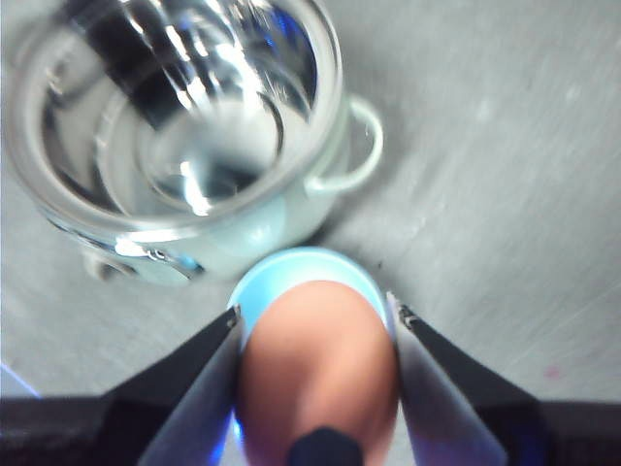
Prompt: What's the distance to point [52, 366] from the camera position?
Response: About 0.377 meters.

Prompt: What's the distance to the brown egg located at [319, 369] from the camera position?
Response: About 0.099 meters.

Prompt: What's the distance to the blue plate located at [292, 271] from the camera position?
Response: About 0.356 meters.

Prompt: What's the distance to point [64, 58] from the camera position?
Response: About 0.329 meters.

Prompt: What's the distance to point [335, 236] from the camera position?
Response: About 0.403 meters.

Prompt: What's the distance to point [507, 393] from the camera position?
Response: About 0.084 meters.

